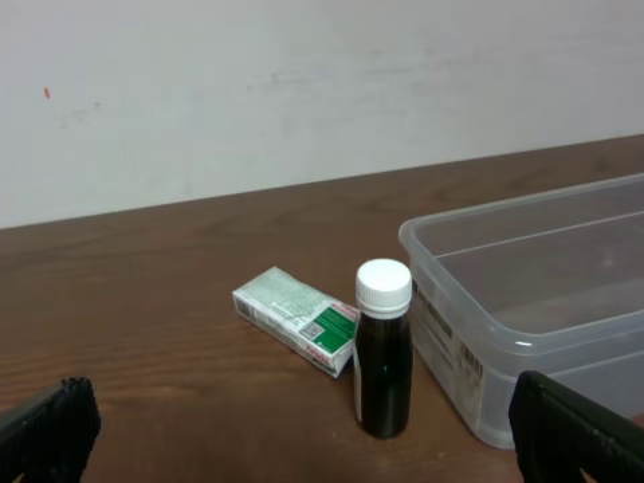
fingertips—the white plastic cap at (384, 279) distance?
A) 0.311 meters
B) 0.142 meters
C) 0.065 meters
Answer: B
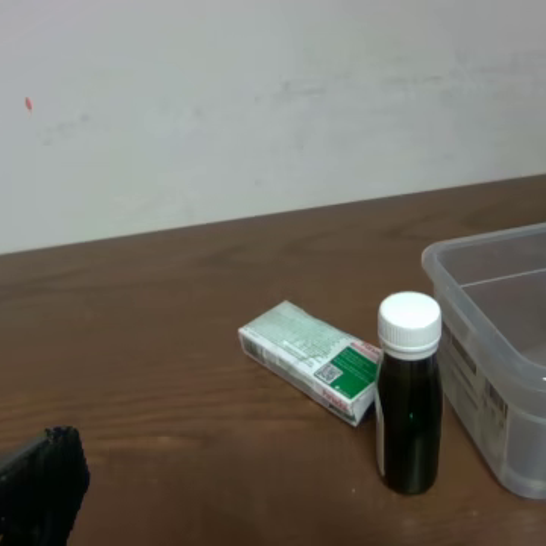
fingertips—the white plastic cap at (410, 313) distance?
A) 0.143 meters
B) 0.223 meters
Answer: A
